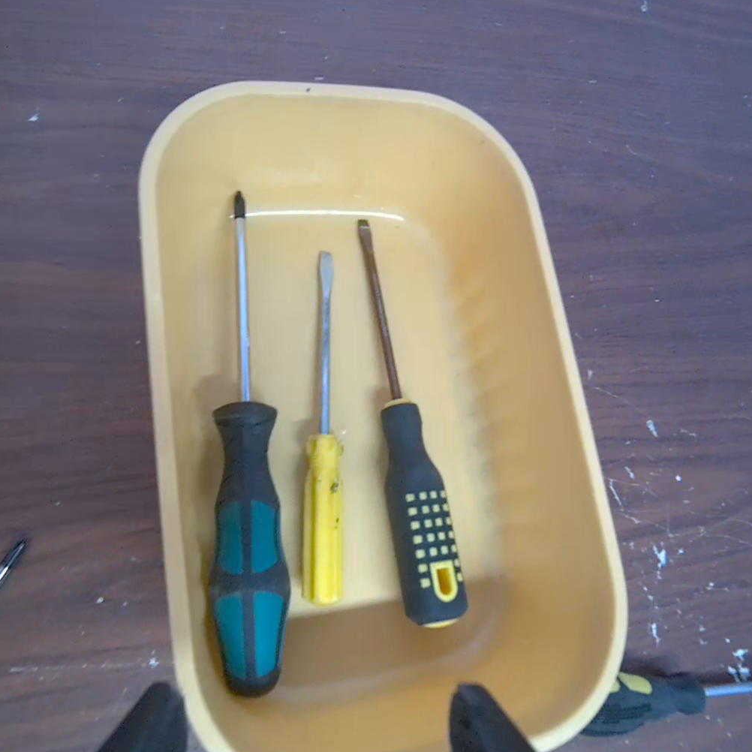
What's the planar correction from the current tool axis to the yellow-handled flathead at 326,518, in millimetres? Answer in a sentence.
The alignment correction needed for the yellow-handled flathead at 326,518 in the gripper frame is 7 mm to the right and 52 mm down.
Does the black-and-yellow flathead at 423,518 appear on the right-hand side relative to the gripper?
yes
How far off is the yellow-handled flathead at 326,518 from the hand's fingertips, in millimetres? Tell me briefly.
roughly 123 mm
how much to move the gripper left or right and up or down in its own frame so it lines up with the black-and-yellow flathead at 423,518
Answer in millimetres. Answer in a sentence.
In the tool frame, pointing the fingers straight at the black-and-yellow flathead at 423,518 calls for a shift of 48 mm to the right and 50 mm down.
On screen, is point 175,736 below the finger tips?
Yes.
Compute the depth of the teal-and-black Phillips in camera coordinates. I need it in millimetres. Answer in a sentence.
It's roughly 196 mm from the lens.
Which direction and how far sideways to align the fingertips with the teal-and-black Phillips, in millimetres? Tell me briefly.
23 mm to the left, more or less.
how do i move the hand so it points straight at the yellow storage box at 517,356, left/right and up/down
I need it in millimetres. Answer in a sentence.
Jog 94 mm to the right and 3 mm up.
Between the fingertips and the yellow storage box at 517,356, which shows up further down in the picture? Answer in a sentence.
In the picture, the fingertips appear further down.
